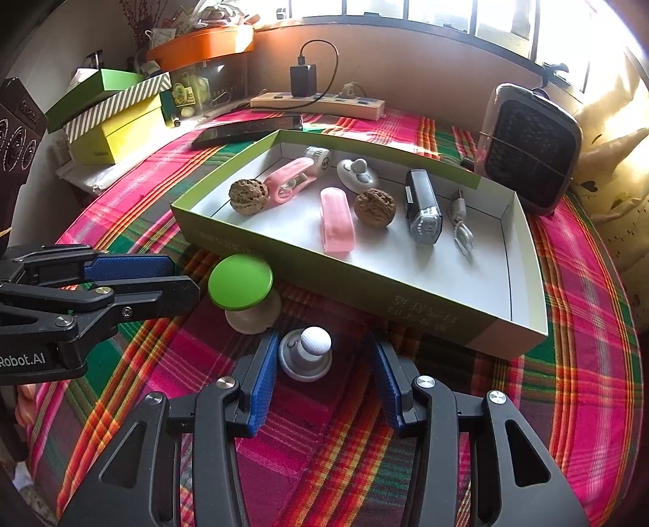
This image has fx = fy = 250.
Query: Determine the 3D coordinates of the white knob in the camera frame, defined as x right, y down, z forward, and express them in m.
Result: -0.003, 0.029, 0.098
